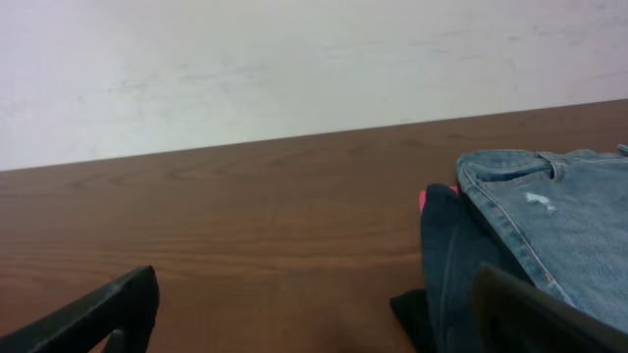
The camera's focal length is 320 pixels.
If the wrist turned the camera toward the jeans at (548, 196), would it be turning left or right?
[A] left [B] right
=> B
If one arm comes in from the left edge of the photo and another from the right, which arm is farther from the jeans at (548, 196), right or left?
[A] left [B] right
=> A
